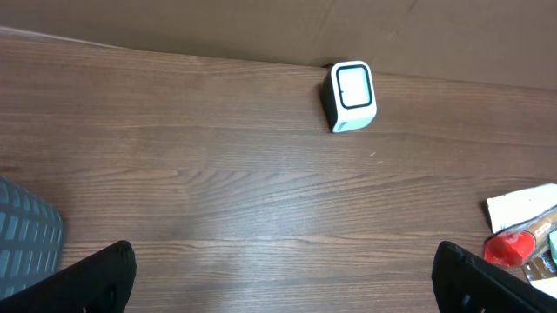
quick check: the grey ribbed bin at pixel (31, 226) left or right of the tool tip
left
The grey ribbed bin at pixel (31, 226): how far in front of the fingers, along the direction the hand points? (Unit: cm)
19.8 centimeters
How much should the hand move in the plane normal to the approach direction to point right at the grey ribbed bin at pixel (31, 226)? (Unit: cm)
left: 30.3 centimeters; down: 15.4 centimeters
